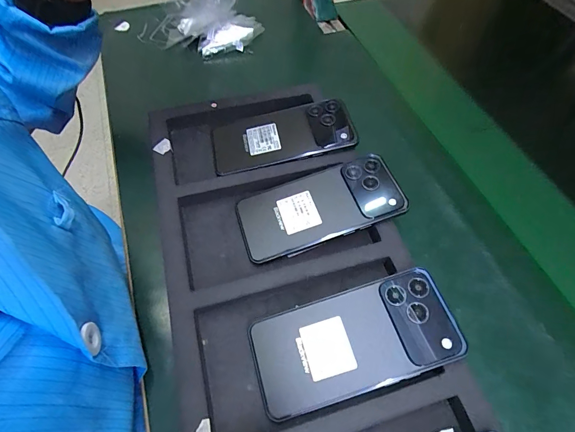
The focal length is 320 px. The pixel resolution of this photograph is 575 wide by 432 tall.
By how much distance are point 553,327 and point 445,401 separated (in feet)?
0.47

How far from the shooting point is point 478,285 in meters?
0.32

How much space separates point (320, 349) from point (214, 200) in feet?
0.60

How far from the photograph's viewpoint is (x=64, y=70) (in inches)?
12.56

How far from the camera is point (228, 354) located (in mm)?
269

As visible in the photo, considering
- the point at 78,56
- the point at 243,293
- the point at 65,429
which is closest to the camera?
the point at 65,429

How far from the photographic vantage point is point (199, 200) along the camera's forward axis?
1.122ft

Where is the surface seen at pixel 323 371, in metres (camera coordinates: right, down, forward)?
(0.028, 0.121, 0.251)

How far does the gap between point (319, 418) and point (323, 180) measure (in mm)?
212

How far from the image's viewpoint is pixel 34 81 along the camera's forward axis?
1.002ft

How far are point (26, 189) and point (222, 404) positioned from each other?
8.14 inches

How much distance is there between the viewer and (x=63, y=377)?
0.17 m

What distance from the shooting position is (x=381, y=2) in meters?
0.62

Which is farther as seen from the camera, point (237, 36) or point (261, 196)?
point (237, 36)

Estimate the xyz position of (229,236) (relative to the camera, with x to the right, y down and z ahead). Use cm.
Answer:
(-5.9, 2.1, 32.5)

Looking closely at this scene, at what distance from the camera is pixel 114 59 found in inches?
20.50

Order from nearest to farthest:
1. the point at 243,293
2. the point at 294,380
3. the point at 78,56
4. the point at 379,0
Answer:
the point at 294,380
the point at 243,293
the point at 78,56
the point at 379,0

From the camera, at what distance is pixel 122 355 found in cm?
22.6

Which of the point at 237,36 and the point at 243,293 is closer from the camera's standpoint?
the point at 243,293

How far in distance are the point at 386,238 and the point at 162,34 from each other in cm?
48.1

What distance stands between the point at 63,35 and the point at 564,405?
0.54 metres

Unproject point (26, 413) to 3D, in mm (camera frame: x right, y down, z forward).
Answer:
(-124, 94, 153)

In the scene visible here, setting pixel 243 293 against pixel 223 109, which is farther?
pixel 223 109
